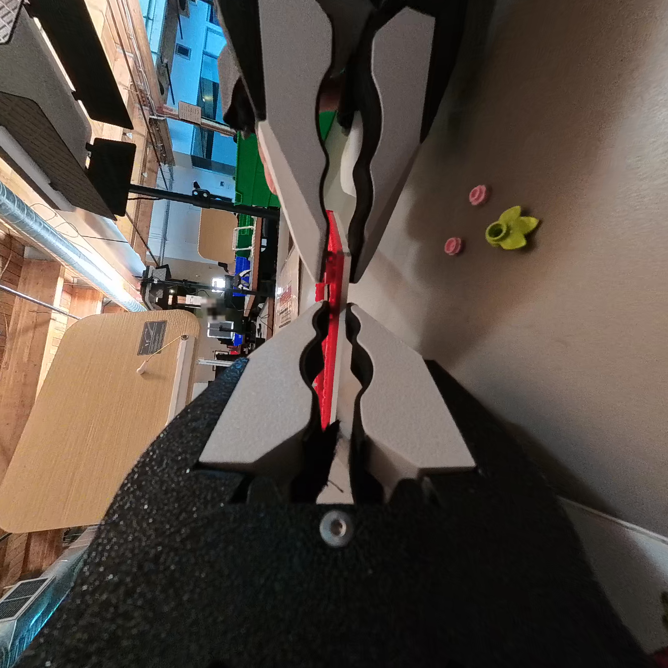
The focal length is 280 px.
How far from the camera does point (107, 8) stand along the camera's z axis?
12.983 feet

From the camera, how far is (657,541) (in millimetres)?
62

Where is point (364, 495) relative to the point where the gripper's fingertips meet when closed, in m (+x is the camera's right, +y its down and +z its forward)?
(0.019, 0.114, 0.019)

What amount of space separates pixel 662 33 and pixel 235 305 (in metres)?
2.829

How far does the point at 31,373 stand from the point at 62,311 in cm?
85.0

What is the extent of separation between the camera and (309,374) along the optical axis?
0.343 ft

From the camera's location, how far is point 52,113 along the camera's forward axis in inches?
18.41

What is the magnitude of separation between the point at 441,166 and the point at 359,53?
6.0cm

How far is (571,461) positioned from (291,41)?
0.159m

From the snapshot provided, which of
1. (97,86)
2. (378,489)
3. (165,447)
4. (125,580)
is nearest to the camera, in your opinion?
(125,580)

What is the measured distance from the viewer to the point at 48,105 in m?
0.458

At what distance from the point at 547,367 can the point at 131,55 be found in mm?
7444

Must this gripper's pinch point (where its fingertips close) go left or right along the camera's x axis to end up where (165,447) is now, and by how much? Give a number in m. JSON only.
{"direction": "left", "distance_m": 0.041}

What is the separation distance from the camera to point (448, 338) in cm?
12.8

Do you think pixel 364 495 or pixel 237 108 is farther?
pixel 364 495

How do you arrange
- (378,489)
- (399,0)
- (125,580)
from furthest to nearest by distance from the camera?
(378,489) → (399,0) → (125,580)

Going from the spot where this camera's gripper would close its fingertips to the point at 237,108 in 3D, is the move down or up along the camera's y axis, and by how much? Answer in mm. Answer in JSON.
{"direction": "up", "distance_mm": 81}

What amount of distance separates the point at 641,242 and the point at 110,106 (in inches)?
31.94

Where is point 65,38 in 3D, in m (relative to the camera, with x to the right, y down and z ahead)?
(-0.417, -0.459, 0.436)

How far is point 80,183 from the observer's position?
1.493ft

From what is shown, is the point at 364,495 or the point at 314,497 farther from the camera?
the point at 364,495

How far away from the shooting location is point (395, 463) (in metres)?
0.066

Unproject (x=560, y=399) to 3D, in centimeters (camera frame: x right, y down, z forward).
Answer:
(6.7, 2.0, 8.3)

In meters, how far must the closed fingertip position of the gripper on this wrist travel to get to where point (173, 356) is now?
0.451

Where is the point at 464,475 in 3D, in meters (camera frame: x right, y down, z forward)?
(0.029, 0.032, 0.062)

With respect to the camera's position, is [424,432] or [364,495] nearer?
[424,432]

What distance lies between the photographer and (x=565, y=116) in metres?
0.088
